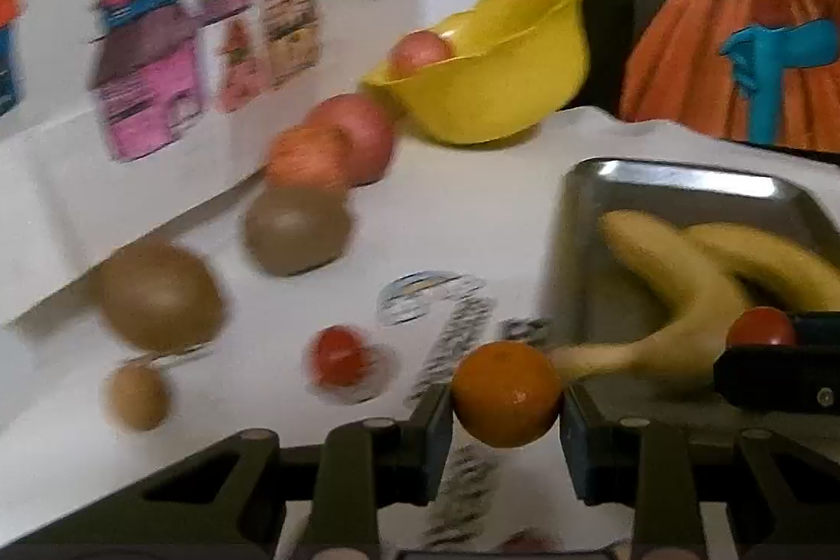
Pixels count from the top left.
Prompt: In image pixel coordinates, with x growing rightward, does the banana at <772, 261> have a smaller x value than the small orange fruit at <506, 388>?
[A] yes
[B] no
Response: B

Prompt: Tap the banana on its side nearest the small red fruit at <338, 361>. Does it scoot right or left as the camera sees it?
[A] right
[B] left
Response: A

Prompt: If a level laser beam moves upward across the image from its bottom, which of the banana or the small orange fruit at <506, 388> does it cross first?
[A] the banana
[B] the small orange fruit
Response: B

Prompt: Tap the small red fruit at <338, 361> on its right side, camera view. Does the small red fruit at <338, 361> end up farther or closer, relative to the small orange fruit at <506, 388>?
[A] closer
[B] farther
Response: B

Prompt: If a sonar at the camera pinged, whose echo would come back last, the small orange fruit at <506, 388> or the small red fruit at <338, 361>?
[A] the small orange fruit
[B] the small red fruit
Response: B

